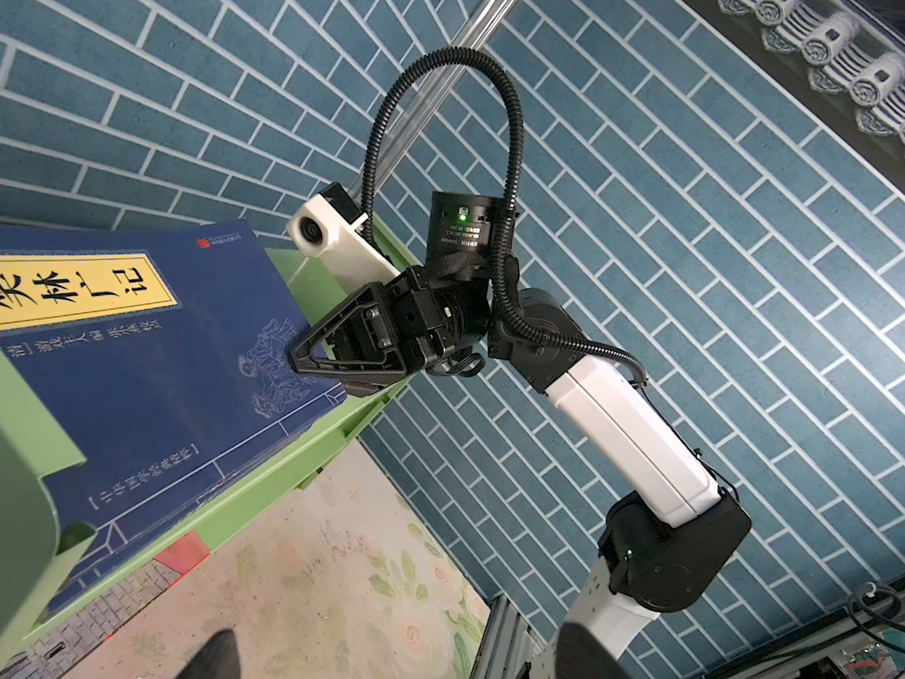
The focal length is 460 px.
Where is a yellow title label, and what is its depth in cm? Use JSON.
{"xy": [20, 292], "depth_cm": 18.2}
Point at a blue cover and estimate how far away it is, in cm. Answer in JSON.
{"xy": [179, 400], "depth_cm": 22.5}
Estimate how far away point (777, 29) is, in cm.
62.2
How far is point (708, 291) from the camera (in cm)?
69.7
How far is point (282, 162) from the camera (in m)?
0.697
